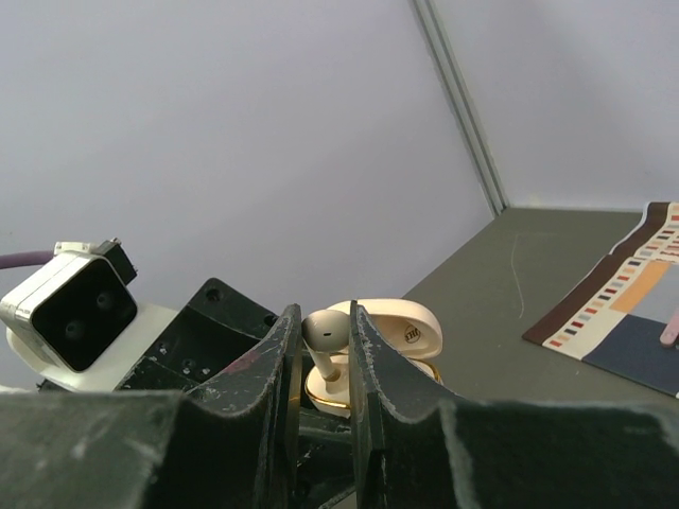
**Question:** is the spot at (623, 299) more distant from the lens than the spot at (576, 169)
(Y/N)
**Answer:** N

**Question:** How far into the scene is the spot at (336, 401), counting from the camera? Round it. Reply in plain English.
**Answer:** Close to 16 cm.

**Question:** depth of the spot at (648, 469)
Round it. Reply in plain English.
**Answer:** About 3 cm from the camera.

**Question:** Depth to the spot at (560, 220), please. Round it. Reply in plain English.
**Answer:** About 73 cm.

**Question:** What depth would a depth sensor at the camera report for the spot at (214, 245)? Round it. Reply in plain English.
**Answer:** Depth: 65 cm.

